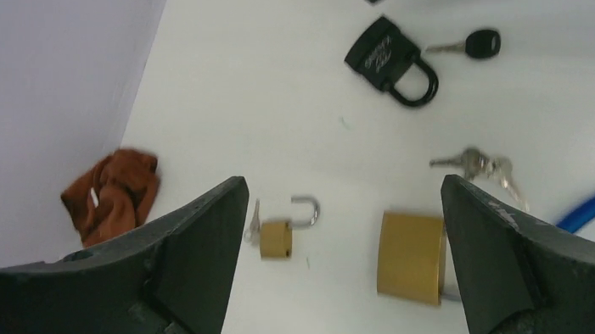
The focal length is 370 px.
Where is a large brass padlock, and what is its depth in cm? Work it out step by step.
Pixel: (412, 241)
Edge pixels: (407, 298), (416, 216)
Apparent span = √((416 − 407)² + (298 − 216)²) = 82 px
Real span ≈ 6.2 cm
Distance from the camera = focal length × real span ÷ apparent span = 370 × 6.2 ÷ 82 = 28.0 cm
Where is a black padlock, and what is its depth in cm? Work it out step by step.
Pixel: (383, 54)
Edge pixels: (360, 35), (433, 98)
Apparent span = √((433 − 360)² + (98 − 35)²) = 96 px
Real span ≈ 8.6 cm
Distance from the camera = focal length × real span ÷ apparent span = 370 × 8.6 ÷ 96 = 33.1 cm
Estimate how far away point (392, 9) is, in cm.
35.5
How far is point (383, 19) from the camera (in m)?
0.327
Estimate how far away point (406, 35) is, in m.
0.341
